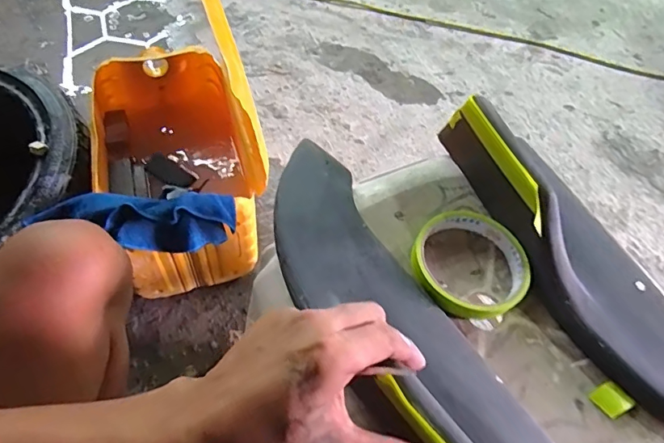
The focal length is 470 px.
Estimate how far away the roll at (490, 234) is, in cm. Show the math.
Edges: (411, 265), (529, 265)
True span ≈ 9.4 cm
Span in pixels = 529 - 411 = 118 px
Depth = focal length · true span / span in pixels = 470 · 9.4 / 118 = 37.4 cm
